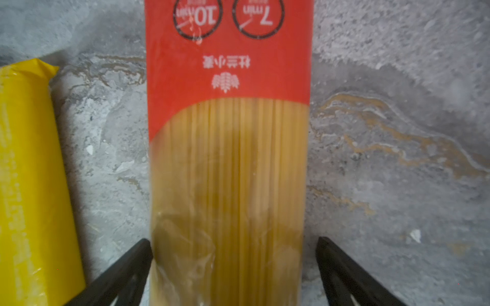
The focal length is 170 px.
### How far left/right must the TCP travel to sit in line with the long yellow plastic PASTATIME bag near (41, 271)? A rough figure will do.
left by 11 centimetres

### In its own camera frame, must the tool tip rise or drop to point straight at the pasta bag near (228, 52)?
up

